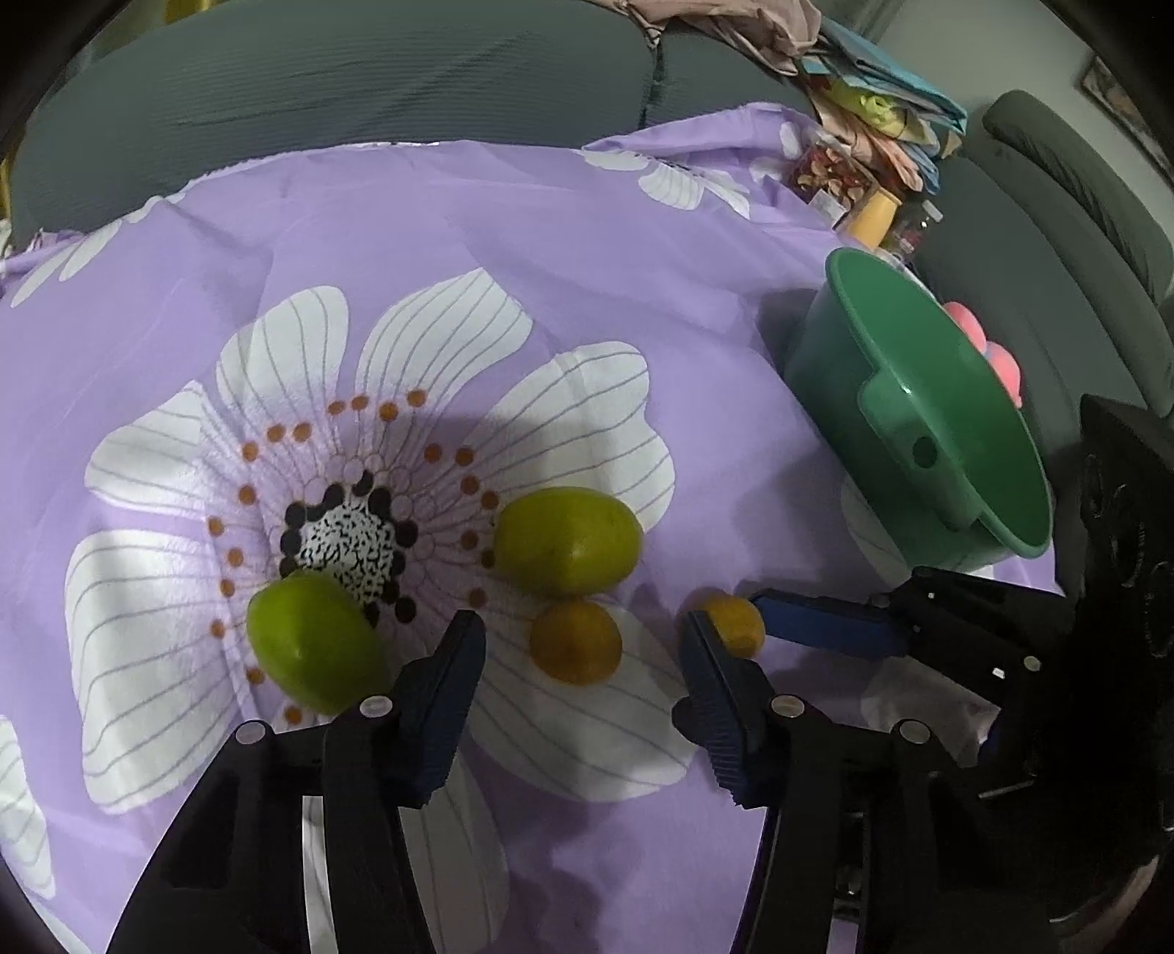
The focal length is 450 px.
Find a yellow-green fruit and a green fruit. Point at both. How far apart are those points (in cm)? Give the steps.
Yellow-green fruit: pixel (560, 541), depth ≈ 12.5 cm
Green fruit: pixel (312, 637), depth ≈ 9.3 cm
Gap across the image ≈ 6.4 cm
Depth gap = 12.5 − 9.3 = 3.2 cm
Distance = √(gap across the image² + depth gap²) = √(6.4² + 3.2²) = 7.2 cm
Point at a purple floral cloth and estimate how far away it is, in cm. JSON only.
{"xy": [328, 359], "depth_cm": 13.3}
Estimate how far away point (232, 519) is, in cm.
10.4
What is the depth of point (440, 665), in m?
0.088
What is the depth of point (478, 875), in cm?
9.6
